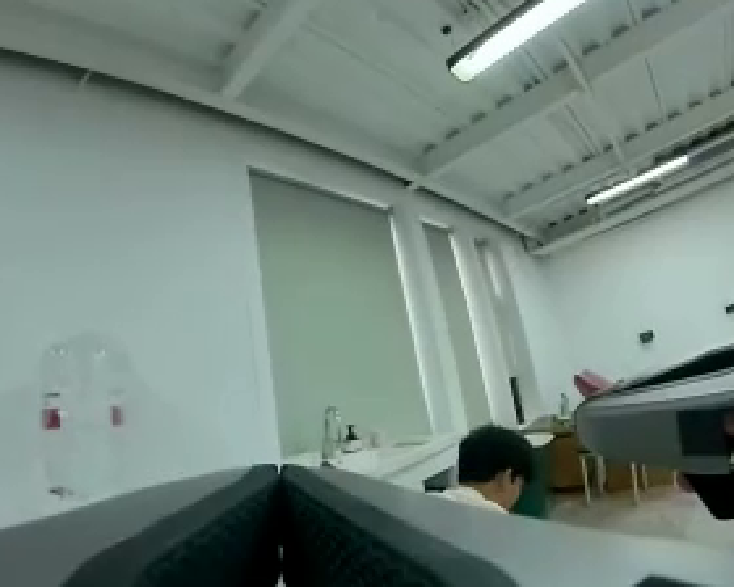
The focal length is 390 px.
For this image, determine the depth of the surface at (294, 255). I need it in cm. The camera is 232.2 cm from the surface at (294, 255).
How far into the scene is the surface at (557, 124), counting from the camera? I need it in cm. Approximately 316.4 cm.
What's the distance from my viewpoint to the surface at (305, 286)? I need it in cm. The surface at (305, 286) sits about 231.0 cm away.
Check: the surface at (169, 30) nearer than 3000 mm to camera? yes
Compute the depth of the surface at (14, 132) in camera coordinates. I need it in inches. 45.9 in, roughly.
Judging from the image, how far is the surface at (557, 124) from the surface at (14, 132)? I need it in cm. My estimate is 376.9 cm.
